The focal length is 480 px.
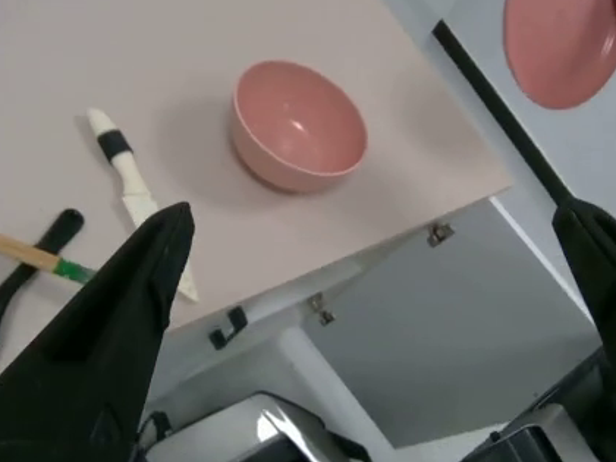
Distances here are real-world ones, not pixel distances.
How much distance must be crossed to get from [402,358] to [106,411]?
0.98 m

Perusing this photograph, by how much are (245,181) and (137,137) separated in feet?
0.36

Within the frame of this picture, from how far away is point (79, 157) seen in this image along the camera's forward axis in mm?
440

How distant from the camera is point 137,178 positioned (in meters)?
0.44

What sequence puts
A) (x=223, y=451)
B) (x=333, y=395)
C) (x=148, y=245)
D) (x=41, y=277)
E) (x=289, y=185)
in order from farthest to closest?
(x=333, y=395) > (x=223, y=451) > (x=289, y=185) > (x=41, y=277) > (x=148, y=245)

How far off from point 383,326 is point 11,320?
0.76 meters

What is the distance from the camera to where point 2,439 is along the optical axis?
6.7 centimetres

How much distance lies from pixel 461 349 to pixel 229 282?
595 mm

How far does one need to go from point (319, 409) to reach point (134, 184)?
3.006 ft

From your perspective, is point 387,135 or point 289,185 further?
point 387,135

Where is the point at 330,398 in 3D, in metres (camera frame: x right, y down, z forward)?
(0.059, 0.430, 1.221)

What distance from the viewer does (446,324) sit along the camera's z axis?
34.61 inches

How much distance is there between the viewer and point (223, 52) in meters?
0.59

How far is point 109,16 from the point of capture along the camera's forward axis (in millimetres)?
541

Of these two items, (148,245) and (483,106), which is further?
(483,106)

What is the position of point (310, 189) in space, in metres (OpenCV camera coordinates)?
(0.003, -0.041, 0.488)

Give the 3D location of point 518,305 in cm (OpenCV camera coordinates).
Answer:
(34.3, 12.2, 75.7)

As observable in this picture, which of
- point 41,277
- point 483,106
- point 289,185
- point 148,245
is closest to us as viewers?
point 148,245

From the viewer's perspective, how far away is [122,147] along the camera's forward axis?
17.59 inches

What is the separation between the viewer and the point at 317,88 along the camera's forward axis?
539 mm

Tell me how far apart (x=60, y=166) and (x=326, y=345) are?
85.6cm

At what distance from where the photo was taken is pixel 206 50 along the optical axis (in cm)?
57.9

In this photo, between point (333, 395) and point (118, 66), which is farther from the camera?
point (333, 395)
